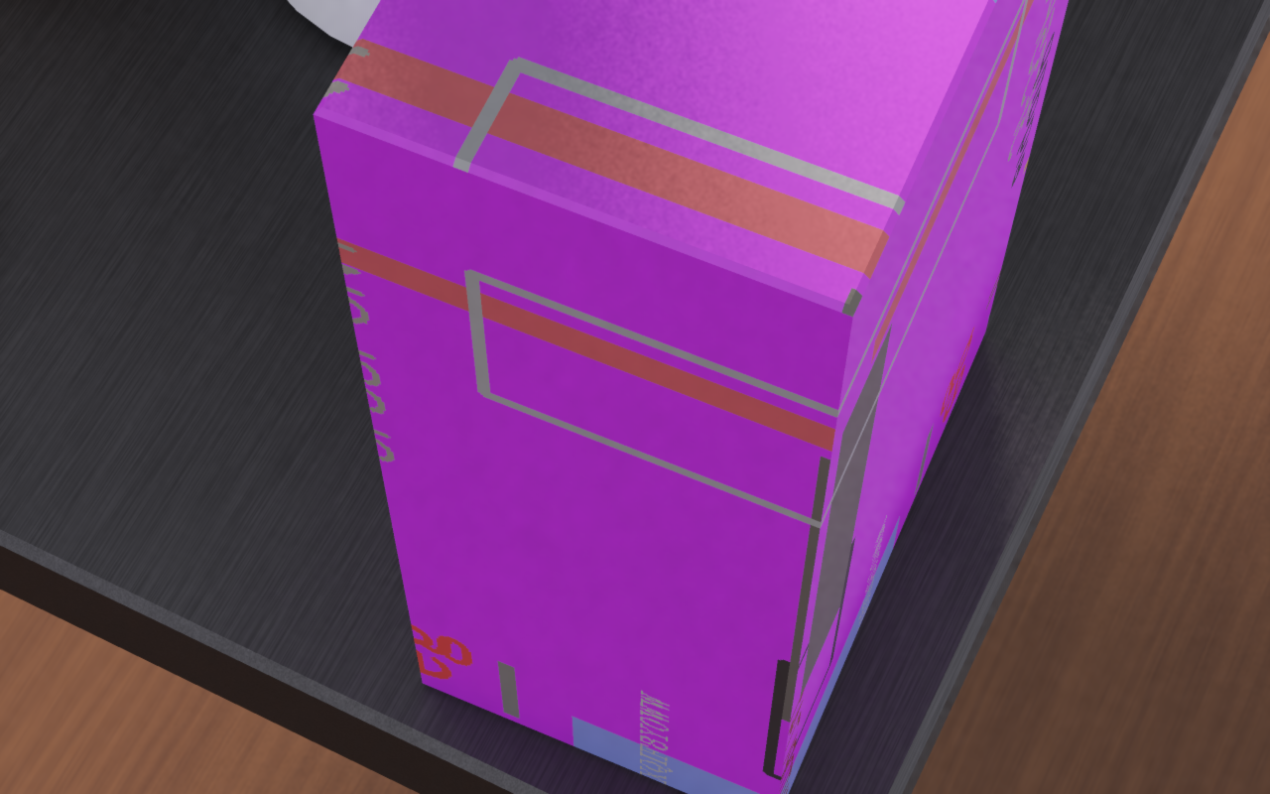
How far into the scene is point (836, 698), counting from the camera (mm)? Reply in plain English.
The depth at point (836, 698) is 438 mm.
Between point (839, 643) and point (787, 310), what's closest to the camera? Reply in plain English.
Point (839, 643) and point (787, 310) differ in depth, and the closer of them is point (787, 310).
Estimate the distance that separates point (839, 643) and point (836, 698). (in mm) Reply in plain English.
Point (839, 643) and point (836, 698) sit about 24 mm from each other.
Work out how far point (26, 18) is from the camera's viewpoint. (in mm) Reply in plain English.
From the lens, point (26, 18) is about 501 mm away.
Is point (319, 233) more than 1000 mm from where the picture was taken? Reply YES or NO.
NO
